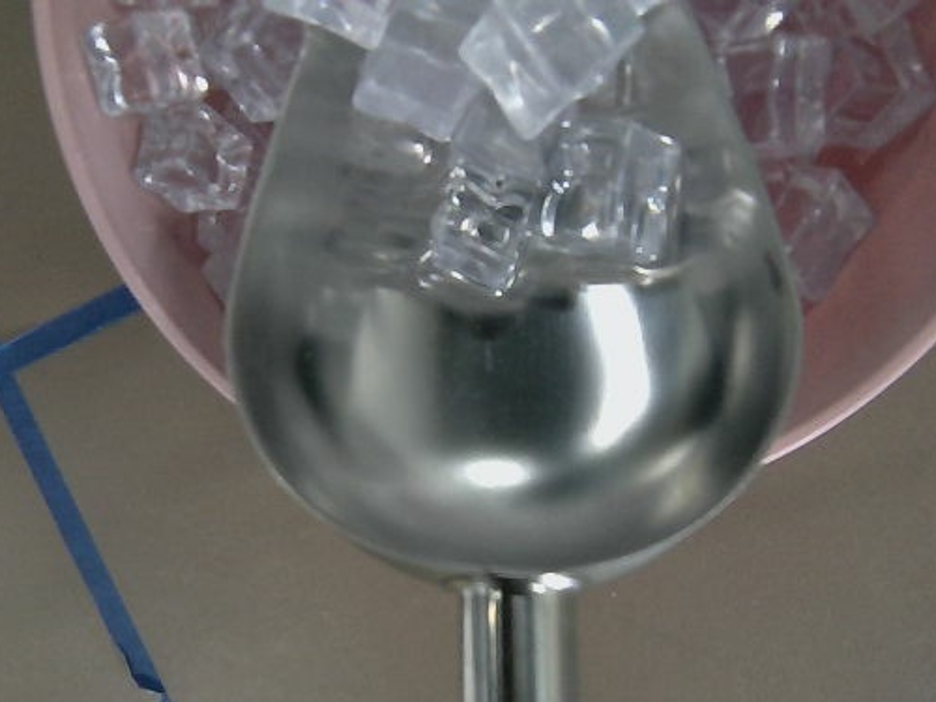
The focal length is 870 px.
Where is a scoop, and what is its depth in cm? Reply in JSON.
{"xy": [523, 448], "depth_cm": 12.6}
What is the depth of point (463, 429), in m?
0.13
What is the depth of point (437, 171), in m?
0.14
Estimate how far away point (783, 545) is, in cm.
26.9
